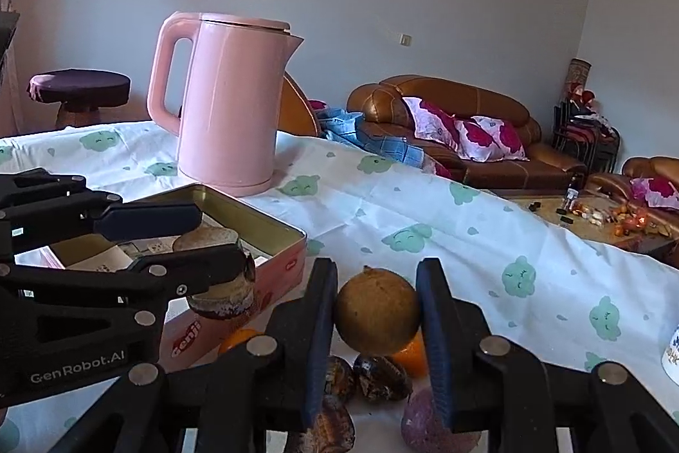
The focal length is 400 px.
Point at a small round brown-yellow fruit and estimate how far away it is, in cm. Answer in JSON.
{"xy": [377, 313], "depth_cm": 9.9}
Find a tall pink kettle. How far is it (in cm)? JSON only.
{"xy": [227, 123], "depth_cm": 46.7}
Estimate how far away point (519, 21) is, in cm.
356.4
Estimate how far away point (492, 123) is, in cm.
308.4
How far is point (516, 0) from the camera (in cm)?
346.6
